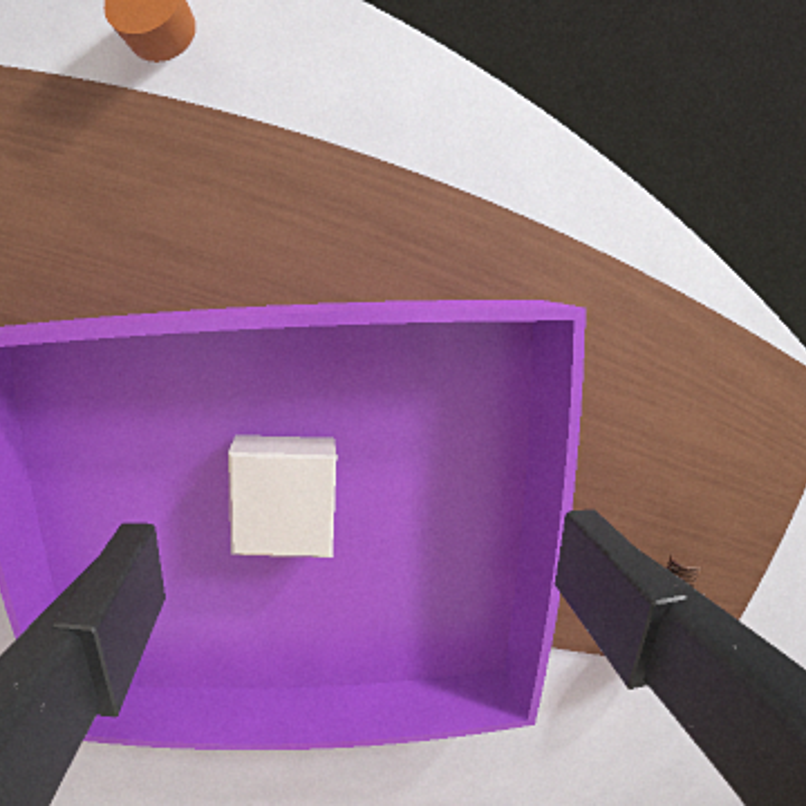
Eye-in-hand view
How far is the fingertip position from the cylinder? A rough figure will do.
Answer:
202 mm
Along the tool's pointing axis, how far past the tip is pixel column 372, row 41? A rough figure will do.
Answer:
138 mm
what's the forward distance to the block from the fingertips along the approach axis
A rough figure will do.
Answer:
106 mm
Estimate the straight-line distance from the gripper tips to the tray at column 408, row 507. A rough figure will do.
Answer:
144 mm
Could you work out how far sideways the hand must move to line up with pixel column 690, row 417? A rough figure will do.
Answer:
183 mm right
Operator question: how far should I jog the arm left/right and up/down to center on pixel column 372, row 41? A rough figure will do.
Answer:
15 mm right; 164 mm up
